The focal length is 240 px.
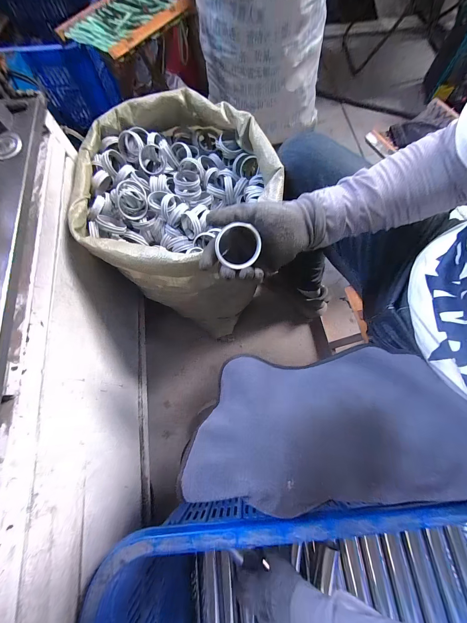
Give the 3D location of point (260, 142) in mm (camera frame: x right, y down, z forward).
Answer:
(52, -332, 476)

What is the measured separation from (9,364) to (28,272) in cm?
13.7

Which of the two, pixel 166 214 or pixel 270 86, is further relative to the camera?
pixel 270 86

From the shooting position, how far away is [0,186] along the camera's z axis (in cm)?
37.6

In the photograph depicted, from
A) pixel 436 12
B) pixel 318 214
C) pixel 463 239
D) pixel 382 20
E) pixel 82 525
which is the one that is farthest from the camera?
pixel 382 20

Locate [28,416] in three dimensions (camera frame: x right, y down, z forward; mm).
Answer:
(-269, 138, 318)

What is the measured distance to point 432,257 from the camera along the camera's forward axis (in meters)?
0.328

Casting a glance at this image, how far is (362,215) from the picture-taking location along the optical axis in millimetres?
326

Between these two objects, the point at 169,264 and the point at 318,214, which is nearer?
the point at 318,214

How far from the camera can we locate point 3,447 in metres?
0.289

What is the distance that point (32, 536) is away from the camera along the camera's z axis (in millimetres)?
295

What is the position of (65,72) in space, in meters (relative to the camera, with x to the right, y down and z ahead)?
(-0.547, -0.778, 0.788)

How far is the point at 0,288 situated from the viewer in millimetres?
317

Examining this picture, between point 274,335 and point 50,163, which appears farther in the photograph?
point 274,335

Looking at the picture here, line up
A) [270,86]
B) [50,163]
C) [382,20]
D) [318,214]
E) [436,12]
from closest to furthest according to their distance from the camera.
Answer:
[318,214], [50,163], [270,86], [436,12], [382,20]

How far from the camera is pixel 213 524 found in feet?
1.152

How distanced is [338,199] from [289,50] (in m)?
0.753

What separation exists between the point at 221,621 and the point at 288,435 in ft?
2.714

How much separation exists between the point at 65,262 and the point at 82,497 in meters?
0.393

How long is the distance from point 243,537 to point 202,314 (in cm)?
50.3

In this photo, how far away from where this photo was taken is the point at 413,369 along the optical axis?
0.322 metres

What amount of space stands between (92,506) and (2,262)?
41.2 centimetres

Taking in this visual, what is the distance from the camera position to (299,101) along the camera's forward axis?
2.855 feet
